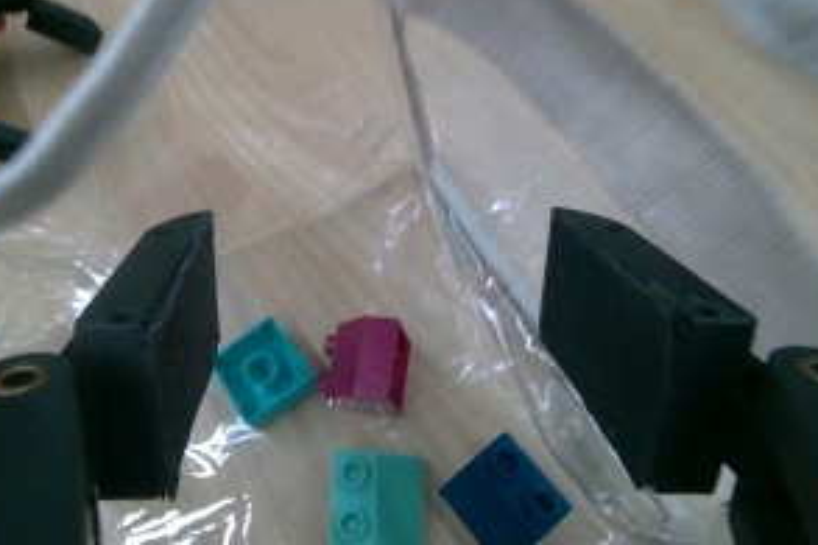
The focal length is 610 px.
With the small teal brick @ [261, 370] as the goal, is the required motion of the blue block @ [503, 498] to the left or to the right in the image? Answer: Left
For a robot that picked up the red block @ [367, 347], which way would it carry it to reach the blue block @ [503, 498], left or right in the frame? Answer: Right
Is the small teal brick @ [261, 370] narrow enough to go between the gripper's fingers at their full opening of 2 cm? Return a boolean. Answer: False
